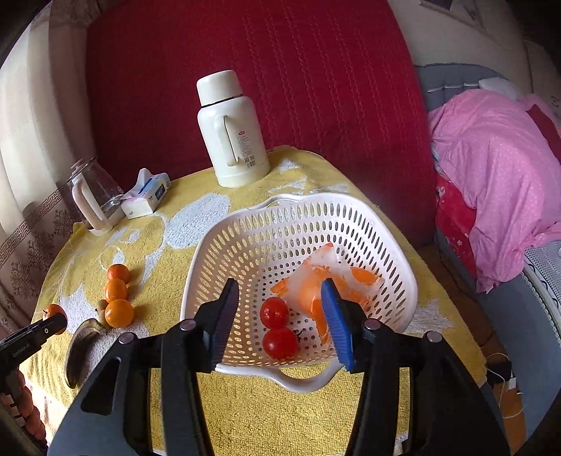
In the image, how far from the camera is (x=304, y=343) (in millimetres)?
166

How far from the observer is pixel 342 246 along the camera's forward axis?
0.226 metres

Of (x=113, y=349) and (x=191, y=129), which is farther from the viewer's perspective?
(x=191, y=129)

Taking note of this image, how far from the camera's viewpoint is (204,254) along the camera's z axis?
19.2cm

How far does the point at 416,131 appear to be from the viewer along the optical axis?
818 millimetres

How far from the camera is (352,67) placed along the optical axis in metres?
0.728

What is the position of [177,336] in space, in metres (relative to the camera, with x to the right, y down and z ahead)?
(-0.038, 0.040, 0.068)

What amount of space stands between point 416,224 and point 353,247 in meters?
1.048

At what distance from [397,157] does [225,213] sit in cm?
89.7

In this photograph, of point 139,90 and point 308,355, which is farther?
point 139,90

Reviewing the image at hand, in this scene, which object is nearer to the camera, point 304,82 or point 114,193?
point 114,193

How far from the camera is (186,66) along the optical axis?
709 millimetres

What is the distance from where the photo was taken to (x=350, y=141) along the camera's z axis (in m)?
0.863

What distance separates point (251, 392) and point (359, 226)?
182 millimetres

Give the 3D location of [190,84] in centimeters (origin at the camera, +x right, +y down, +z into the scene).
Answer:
(-39.9, -66.3, 75.2)

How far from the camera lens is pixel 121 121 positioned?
2.586ft

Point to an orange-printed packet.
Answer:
(325, 276)

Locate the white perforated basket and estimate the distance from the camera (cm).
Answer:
(245, 224), 22.7 cm

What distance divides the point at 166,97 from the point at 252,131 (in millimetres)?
732
